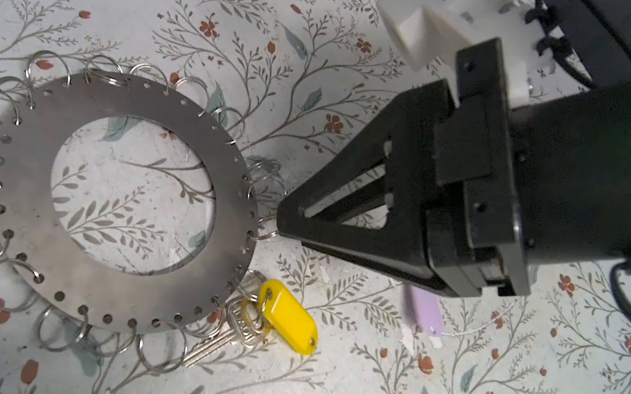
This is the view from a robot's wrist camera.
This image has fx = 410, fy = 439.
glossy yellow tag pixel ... column 286, row 316
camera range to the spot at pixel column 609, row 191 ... 15.5 cm
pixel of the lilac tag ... column 423, row 308
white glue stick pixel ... can't see any white glue stick
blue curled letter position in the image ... not visible
